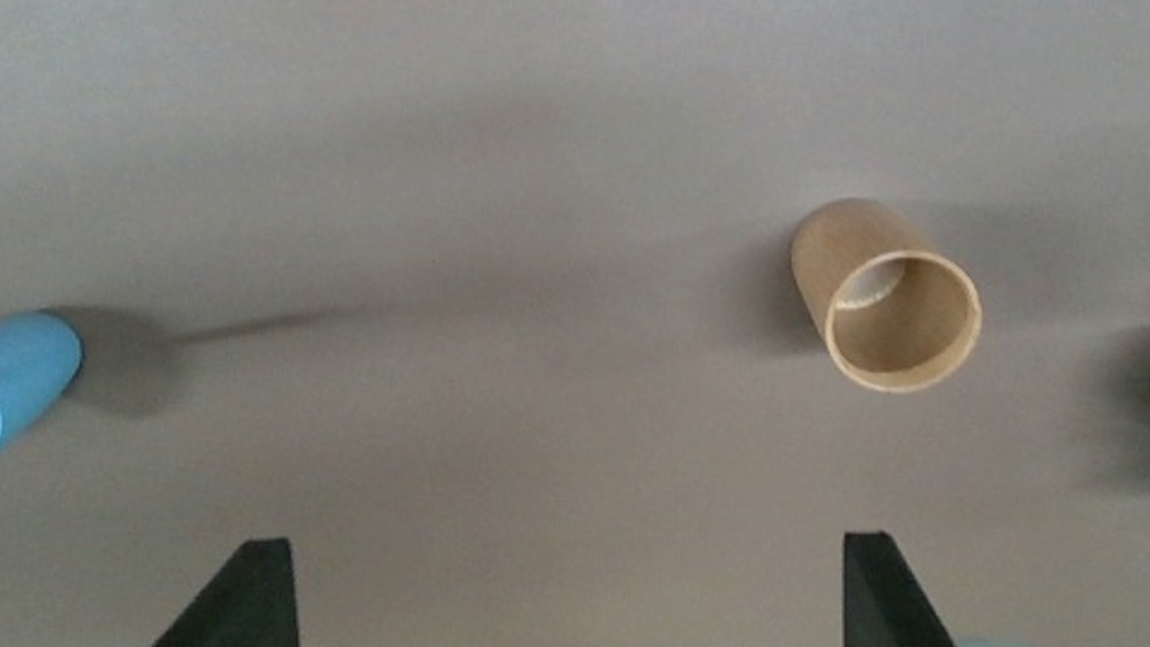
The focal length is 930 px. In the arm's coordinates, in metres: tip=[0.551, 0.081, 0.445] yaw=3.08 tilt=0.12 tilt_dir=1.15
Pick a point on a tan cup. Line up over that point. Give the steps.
Tan cup: at (893, 309)
Spot straight below the gripper: (638, 144)
Offset right in the image ~ 0.159 m
Offset up in the image ~ -0.099 m
Image right, in the arm's axes = (cos(yaw), sin(yaw)) = (cos(3.08), sin(3.08)) = (-0.998, 0.062)
Image up, in the arm's axes = (-sin(yaw), cos(yaw)) = (-0.062, -0.998)
Move = offset right * image right + offset up * image up = 0.159 * (-0.998, 0.062) + (-0.099) * (-0.062, -0.998) = (-0.153, 0.109) m
New position = tip + move = (0.551, 0.081) + (-0.153, 0.109) = (0.398, 0.190) m
Length of the move = sqrt((-0.153)**2 + 0.109**2) = 0.188 m
Lined up before the move (within 0.02 m)? 0.188 >= 0.02, so no
